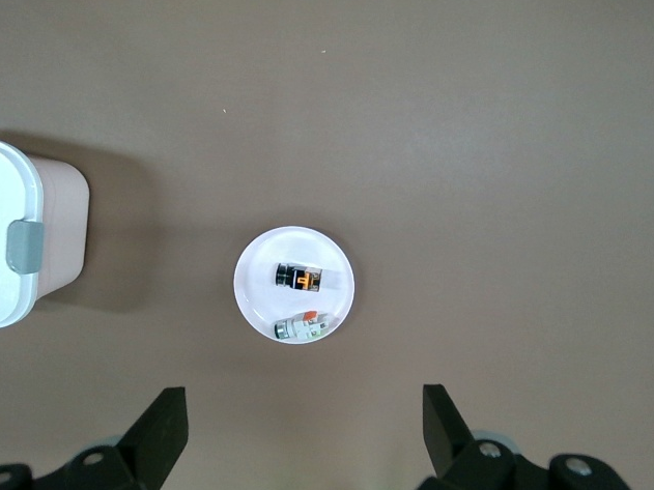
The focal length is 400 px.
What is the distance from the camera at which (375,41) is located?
56.4 centimetres

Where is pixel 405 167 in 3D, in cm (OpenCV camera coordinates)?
(11.5, -11.4, 58.8)

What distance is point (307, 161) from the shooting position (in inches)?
23.53

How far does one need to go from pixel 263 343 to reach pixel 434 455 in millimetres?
546

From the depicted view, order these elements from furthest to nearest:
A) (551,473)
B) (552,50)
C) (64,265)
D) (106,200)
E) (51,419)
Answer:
(51,419) > (106,200) > (64,265) > (552,50) > (551,473)

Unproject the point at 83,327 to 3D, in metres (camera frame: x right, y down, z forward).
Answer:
(-0.409, 0.139, 0.670)

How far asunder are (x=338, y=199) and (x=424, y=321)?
0.232 m

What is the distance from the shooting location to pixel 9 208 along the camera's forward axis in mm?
482

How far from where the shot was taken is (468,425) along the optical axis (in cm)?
64.3

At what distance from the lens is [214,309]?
647 mm

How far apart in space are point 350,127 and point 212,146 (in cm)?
20.9

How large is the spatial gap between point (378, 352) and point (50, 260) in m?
0.491

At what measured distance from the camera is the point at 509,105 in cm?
56.3

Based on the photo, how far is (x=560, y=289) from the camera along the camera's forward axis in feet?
1.959

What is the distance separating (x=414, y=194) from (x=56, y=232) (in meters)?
0.503

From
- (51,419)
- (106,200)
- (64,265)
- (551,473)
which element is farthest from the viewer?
(51,419)

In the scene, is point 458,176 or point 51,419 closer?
point 458,176

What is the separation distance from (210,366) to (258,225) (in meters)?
0.251

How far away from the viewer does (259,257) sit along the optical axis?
62.0 cm

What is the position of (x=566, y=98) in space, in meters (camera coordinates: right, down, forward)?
(0.336, -0.205, 0.555)

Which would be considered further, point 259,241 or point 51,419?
point 51,419

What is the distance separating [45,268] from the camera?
1.755 feet

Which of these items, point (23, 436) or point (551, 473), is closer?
point (551, 473)
